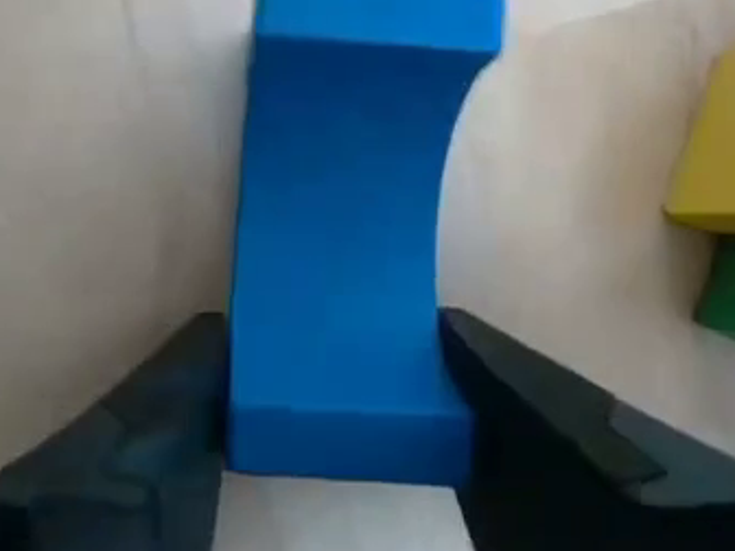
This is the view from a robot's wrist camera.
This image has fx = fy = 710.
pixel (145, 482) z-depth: 6.0 cm
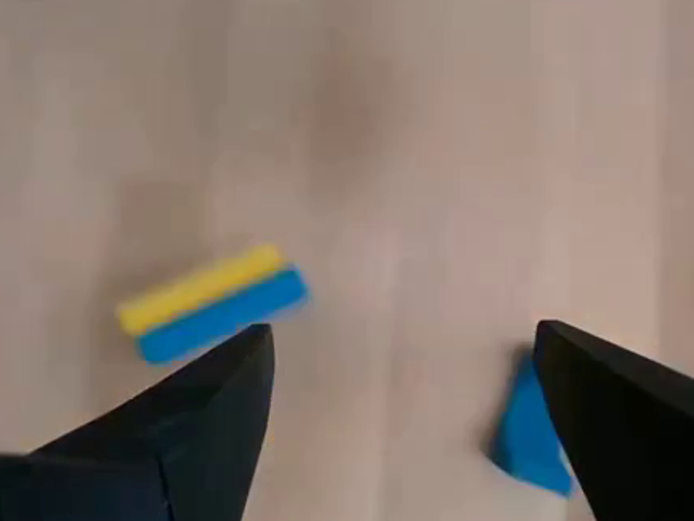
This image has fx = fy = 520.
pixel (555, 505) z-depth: 25.4 cm
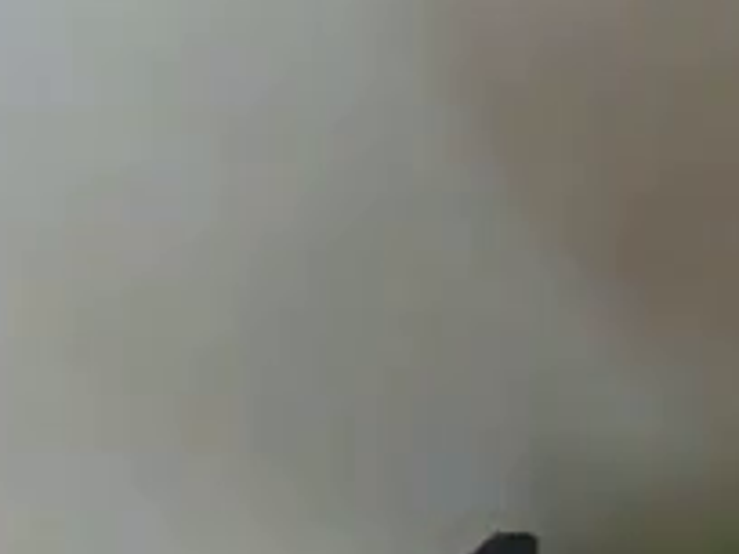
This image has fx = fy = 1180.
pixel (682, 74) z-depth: 8.8 cm
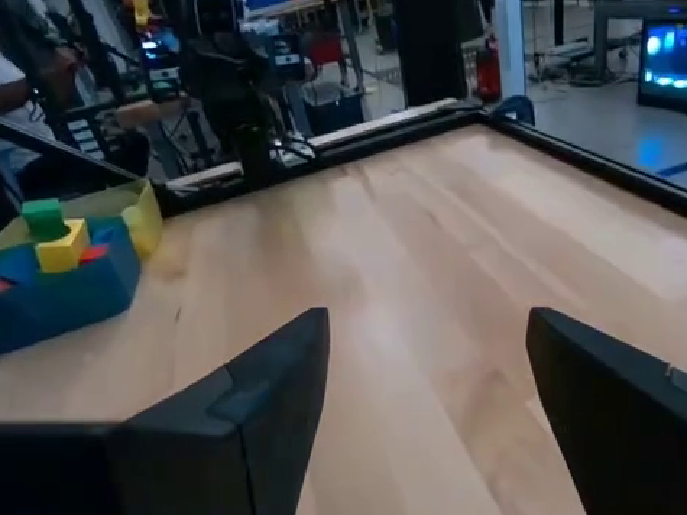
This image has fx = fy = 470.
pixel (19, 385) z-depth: 41.8 cm
